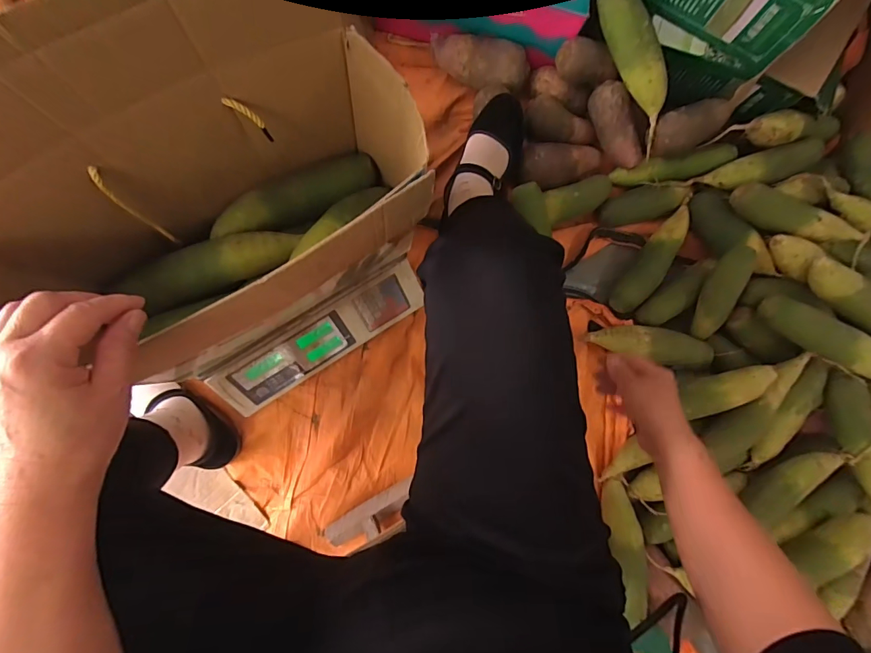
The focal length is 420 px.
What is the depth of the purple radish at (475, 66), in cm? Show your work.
Opposite edges: (433, 55), (530, 69)
True size ≈ 16.7 cm
Size in pixels = √((530 - 433)² + (69 - 55)²) = 98 px
Distance = focal length × true size / size in pixels = 420 × 16.7 / 98 = 71.6 cm
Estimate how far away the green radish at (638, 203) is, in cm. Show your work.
Opposite edges: (599, 210), (690, 194)
True size ≈ 16.4 cm
Size in pixels = √((690 - 599)² + (210 - 194)²) = 92 px
Distance = focal length × true size / size in pixels = 420 × 16.4 / 92 = 74.9 cm
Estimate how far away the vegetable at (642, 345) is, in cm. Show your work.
Opposite edges: (590, 332), (711, 363)
True size ≈ 20.7 cm
Size in pixels = √((711 - 590)² + (363 - 332)²) = 125 px
Distance = focal length × true size / size in pixels = 420 × 20.7 / 125 = 69.6 cm
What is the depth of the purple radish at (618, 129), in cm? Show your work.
Opposite edges: (602, 83), (633, 167)
True size ≈ 15.2 cm
Size in pixels = √((633 - 602)² + (167 - 83)²) = 90 px
Distance = focal length × true size / size in pixels = 420 × 15.2 / 90 = 70.9 cm
